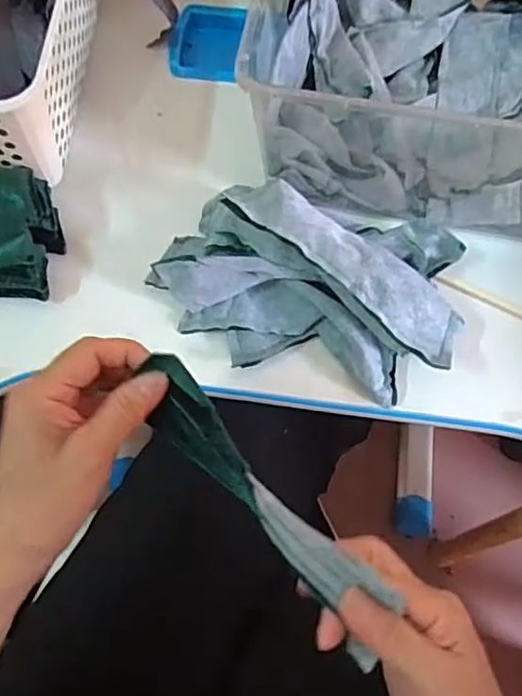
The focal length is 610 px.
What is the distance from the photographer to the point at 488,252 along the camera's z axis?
50.4 cm

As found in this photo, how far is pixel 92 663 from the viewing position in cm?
44.3

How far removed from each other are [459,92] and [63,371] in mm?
432

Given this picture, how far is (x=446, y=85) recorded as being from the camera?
549 mm

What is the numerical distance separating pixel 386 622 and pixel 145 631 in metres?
0.243

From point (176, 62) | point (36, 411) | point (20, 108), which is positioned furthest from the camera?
point (176, 62)

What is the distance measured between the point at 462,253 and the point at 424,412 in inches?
5.14

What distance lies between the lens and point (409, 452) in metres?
1.066

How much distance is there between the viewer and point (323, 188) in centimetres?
48.3

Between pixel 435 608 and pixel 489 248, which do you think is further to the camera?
pixel 489 248

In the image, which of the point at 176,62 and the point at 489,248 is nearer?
the point at 489,248

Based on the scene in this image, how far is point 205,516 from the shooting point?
1.650ft

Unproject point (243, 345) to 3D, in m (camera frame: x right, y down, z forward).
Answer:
(-0.014, -0.002, 0.459)

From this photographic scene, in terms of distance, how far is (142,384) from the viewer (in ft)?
1.056

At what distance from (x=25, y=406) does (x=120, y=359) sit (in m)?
0.053

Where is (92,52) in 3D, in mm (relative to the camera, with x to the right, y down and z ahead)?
(-164, -286, 590)

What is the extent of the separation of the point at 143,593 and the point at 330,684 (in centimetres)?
16.5

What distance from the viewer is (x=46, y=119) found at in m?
0.468

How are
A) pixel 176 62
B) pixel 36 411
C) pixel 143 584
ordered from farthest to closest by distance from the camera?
pixel 176 62, pixel 143 584, pixel 36 411

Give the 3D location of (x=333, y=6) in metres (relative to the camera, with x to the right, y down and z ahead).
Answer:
(0.062, -0.296, 0.539)

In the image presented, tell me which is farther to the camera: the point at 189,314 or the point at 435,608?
the point at 189,314

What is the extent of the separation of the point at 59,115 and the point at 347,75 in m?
0.239

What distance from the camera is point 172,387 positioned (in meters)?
0.327
